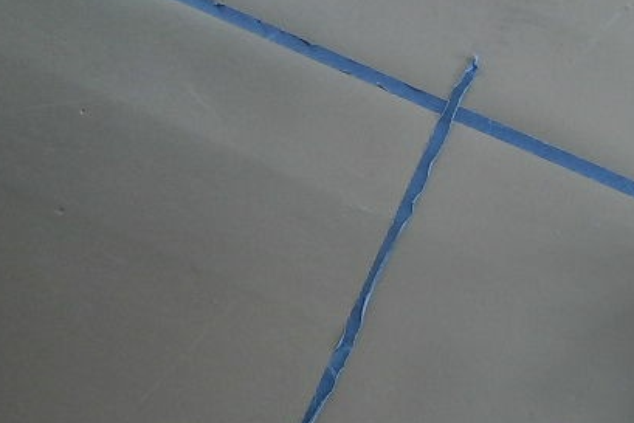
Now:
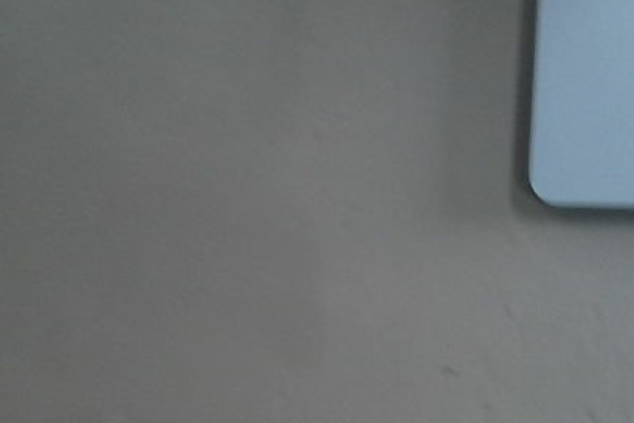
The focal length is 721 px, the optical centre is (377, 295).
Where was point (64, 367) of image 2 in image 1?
out of view
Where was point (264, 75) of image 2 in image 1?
out of view
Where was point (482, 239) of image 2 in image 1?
out of view
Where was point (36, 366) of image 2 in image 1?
out of view
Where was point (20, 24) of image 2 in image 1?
[375, 372]
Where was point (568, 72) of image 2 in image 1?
out of view
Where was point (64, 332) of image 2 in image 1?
out of view
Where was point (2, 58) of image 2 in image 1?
[357, 387]
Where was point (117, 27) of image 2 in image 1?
[429, 393]
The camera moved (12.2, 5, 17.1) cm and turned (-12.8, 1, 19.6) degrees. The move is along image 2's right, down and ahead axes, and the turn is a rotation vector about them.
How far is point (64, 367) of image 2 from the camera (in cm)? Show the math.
In image 1: out of view, so can't triangulate
Depth by eye ≈ 27.7 cm
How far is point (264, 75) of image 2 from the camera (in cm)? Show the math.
In image 1: out of view, so can't triangulate
Depth by eye ≈ 26.9 cm
